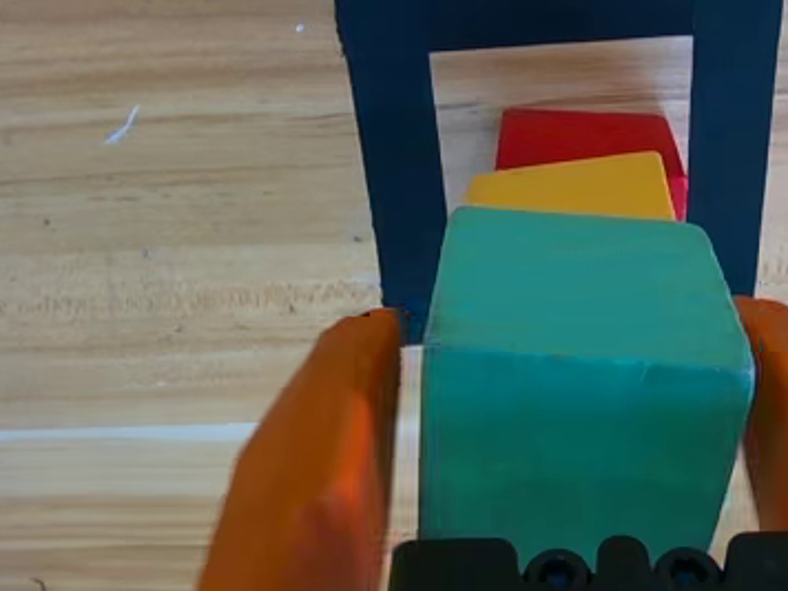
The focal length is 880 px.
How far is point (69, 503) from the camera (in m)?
0.284
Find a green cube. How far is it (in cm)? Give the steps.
Location: (587, 357)
Endpoints: (422, 380), (749, 403)
Size in the image = √((749 - 422)² + (403 - 380)²) = 328 px
Real size ≈ 4.2 cm
Distance = focal length × real size / size in the image = 880 × 4.2 / 328 = 11.3 cm
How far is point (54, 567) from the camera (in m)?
0.300
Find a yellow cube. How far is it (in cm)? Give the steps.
Location: (627, 187)
Endpoints: (484, 175), (668, 186)
Size in the image = √((668 - 484)² + (186 - 175)²) = 184 px
Real size ≈ 3.5 cm
Distance = focal length × real size / size in the image = 880 × 3.5 / 184 = 16.7 cm
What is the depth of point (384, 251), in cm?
23.4
